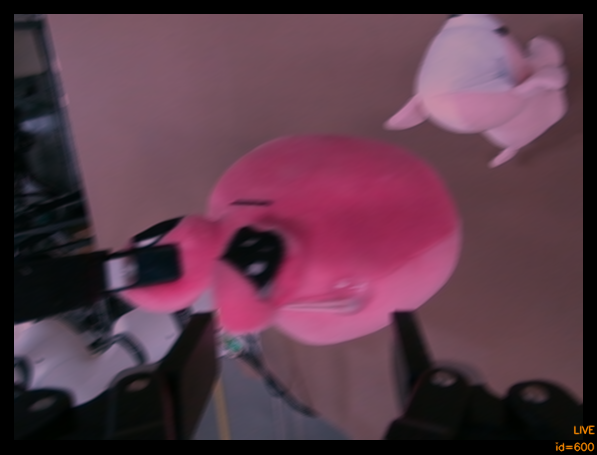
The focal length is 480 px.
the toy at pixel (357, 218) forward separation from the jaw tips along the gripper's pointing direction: 0.10 m.
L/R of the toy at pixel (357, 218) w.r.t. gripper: Right.
